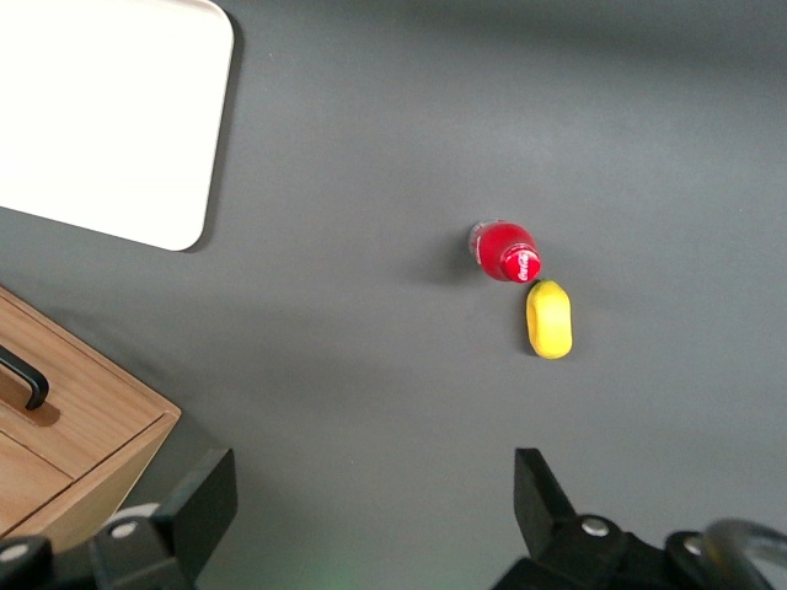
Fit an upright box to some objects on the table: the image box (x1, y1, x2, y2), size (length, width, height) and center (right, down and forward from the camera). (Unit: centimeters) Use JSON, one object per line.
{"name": "red bottle", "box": [470, 220, 541, 283], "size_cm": [3.9, 3.9, 18.3], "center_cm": [9.1, -4.7, 42.8]}

